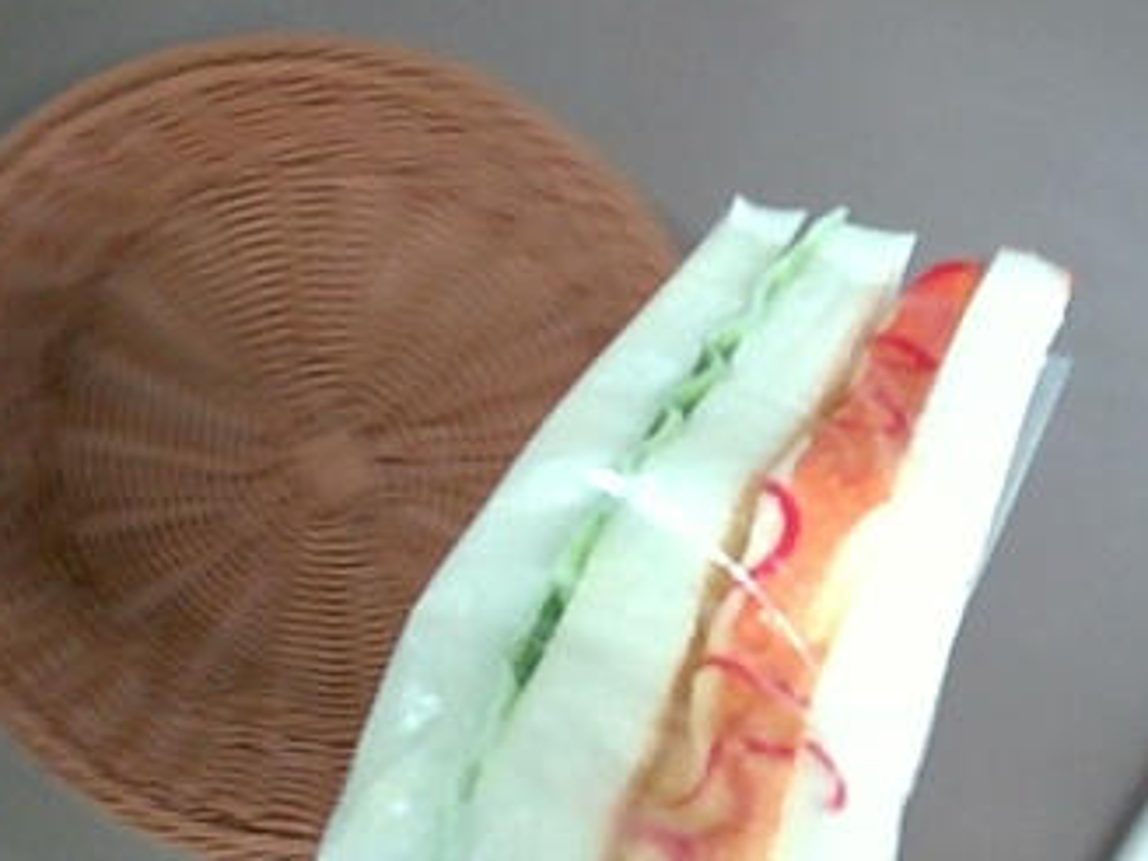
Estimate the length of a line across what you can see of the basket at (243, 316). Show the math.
True size ≈ 27.7 cm
Edges: (7, 729), (418, 53)
Size in the image = √((418 - 7)² + (729 - 53)²) = 791 px
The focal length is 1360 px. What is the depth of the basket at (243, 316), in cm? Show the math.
Depth = focal length × true size / size in the image = 1360 × 27.7 / 791 = 47.6 cm
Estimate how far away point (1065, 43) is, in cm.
48.2
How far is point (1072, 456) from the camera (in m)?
0.516
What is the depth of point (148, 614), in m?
0.516
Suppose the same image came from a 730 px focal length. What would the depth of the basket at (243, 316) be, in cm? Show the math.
Depth = focal length × true size / size in the image = 730 × 27.7 / 791 = 25.6 cm
